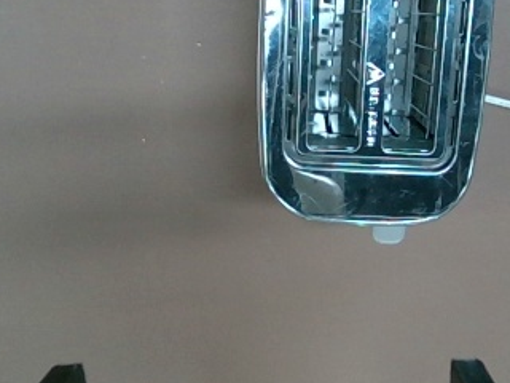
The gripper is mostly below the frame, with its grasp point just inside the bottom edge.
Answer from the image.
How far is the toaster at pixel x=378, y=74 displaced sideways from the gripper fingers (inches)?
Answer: The lateral offset of the toaster at pixel x=378, y=74 from the gripper fingertips is 2.3in to the right.
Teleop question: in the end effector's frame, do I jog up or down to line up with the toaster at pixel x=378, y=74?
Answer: For pointing at the toaster at pixel x=378, y=74, the required vertical shift in the gripper's own frame is up.
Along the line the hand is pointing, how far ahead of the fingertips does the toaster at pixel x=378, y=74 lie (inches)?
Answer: The approach-axis offset between the TCP and the toaster at pixel x=378, y=74 is 10.4in.
